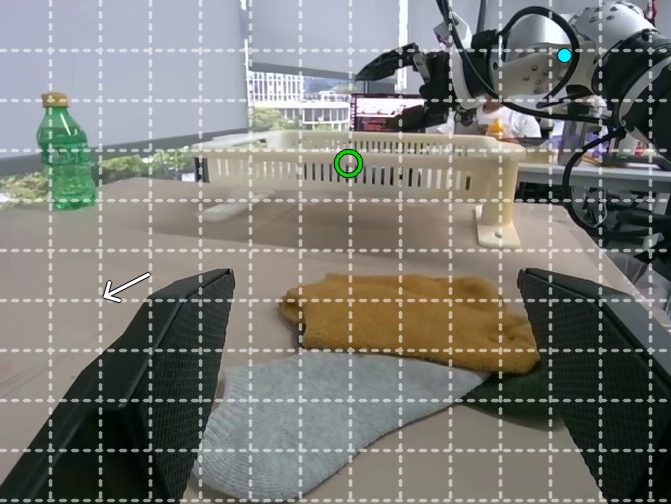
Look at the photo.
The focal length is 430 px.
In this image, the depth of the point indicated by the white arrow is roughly 34.2 cm.
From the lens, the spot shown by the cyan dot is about 36.2 cm away.
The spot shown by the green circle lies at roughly 44.0 cm from the camera.
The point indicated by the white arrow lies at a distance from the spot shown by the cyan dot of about 44.0 cm.
